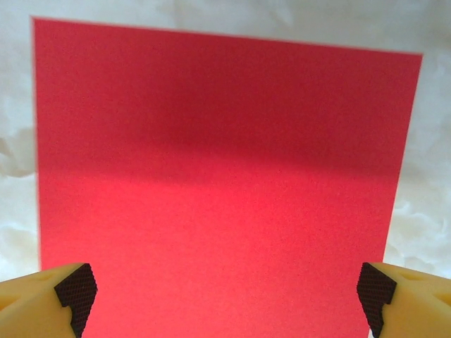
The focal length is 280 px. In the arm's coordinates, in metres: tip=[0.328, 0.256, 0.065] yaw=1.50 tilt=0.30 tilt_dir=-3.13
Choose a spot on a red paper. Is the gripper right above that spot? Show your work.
Red paper: pixel (220, 170)
Where the gripper would land: (229, 222)
Offset right in the picture ≈ -0.005 m
Offset up in the picture ≈ 0.029 m
Picture right, in the arm's axes = (cos(yaw), sin(yaw)) = (cos(1.50), sin(1.50)) = (0.071, 0.997)
Picture up, in the arm's axes = (-sin(yaw), cos(yaw)) = (-0.997, 0.071)
Move = offset right × picture right + offset up × picture up = -0.005 × (0.071, 0.997) + 0.029 × (-0.997, 0.071) = (-0.029, -0.003) m
Goal = tip + move = (0.328, 0.256) + (-0.029, -0.003) = (0.299, 0.253) m
Distance to move = √((-0.029)² + (-0.003)²) = 0.029 m
Lined up (within 0.02 m)? 0.029 ≥ 0.02, so no
